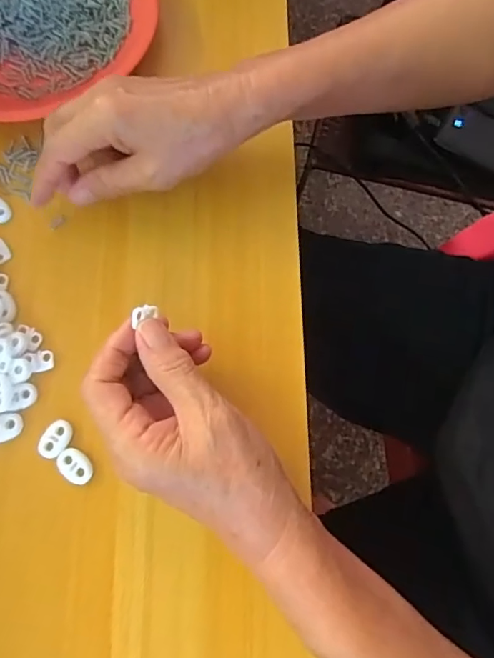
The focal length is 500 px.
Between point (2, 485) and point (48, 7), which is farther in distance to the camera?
point (48, 7)

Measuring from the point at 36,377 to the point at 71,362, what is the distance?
0.89 inches

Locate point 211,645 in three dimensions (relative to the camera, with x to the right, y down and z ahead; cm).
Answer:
(-2.1, 17.8, 31.2)

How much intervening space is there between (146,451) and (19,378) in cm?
11.3

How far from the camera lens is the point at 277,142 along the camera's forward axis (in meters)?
0.339

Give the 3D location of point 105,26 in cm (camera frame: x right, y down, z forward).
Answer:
(-11.1, -23.8, 36.4)

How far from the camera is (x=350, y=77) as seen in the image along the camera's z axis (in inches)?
11.45

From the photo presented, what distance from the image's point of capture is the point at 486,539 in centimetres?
36.0

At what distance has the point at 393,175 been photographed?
580mm

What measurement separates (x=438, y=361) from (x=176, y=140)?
293 mm

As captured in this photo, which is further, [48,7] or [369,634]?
[48,7]

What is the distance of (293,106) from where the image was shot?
0.293 metres

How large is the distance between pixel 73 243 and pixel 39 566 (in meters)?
0.198

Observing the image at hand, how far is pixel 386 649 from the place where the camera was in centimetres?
25.6

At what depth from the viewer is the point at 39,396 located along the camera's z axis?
1.031ft

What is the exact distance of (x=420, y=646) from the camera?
0.883ft

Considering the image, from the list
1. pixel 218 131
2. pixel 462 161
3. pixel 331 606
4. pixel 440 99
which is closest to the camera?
pixel 331 606

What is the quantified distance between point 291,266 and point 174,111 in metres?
0.132

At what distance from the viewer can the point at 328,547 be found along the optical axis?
27.6 centimetres

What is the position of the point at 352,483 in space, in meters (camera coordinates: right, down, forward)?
(0.166, 0.238, 0.837)

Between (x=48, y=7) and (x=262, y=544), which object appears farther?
(x=48, y=7)

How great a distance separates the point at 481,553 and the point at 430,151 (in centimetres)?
41.6

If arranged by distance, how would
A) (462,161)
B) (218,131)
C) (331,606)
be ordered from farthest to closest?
(462,161), (218,131), (331,606)
